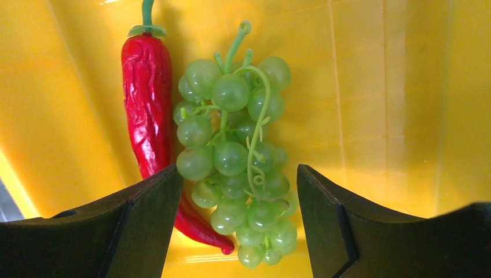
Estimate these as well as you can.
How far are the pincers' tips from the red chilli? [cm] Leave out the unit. 7.9
